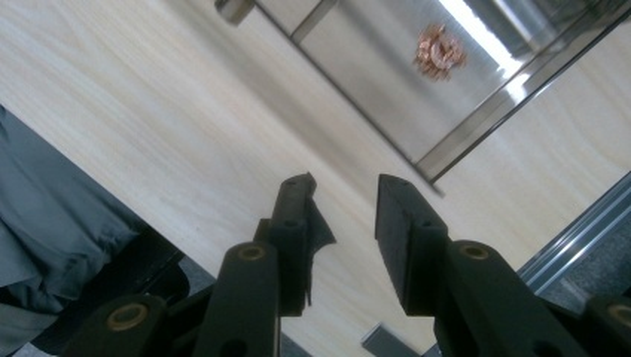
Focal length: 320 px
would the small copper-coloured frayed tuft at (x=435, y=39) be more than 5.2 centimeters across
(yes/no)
no
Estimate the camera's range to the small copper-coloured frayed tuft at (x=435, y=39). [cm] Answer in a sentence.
In camera coordinates, the small copper-coloured frayed tuft at (x=435, y=39) has a depth of 19 centimeters.
